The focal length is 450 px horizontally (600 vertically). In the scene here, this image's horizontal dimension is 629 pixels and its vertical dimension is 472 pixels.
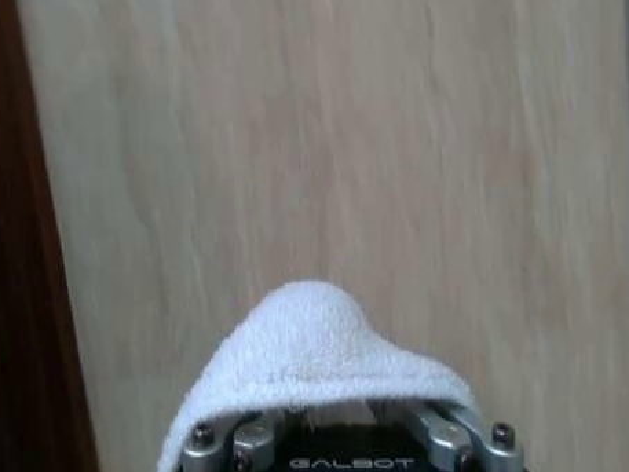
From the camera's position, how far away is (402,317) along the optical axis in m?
0.37

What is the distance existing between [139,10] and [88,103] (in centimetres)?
7.6

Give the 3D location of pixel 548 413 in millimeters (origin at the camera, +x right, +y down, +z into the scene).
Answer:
(187, 107, 358)

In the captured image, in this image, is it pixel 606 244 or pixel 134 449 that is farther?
pixel 134 449

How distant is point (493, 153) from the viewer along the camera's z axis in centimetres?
34.3

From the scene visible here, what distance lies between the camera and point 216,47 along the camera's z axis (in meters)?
0.36

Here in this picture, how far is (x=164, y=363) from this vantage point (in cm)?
40.5

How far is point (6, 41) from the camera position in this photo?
0.38m

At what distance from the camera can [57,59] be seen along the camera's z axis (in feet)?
1.27

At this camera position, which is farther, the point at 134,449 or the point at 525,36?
the point at 134,449

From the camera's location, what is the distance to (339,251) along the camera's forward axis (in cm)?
36.9

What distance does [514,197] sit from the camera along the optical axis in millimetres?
344

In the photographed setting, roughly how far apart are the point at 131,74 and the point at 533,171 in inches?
13.02

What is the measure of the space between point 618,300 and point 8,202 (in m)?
0.51

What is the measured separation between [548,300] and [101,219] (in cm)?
37.8

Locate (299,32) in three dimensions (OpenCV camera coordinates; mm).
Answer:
(-12, -121, 355)
